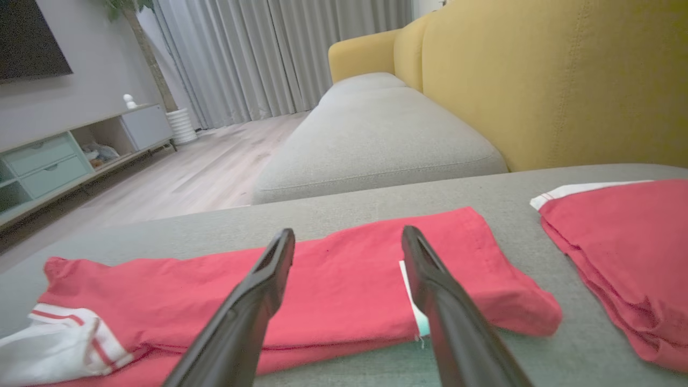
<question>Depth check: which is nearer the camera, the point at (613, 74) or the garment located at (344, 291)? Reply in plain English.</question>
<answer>That's the garment located at (344, 291).</answer>
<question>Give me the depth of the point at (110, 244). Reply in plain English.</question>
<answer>It's roughly 38.3 centimetres from the lens.</answer>
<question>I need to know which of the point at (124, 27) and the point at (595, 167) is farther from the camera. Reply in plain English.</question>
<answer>The point at (124, 27).</answer>
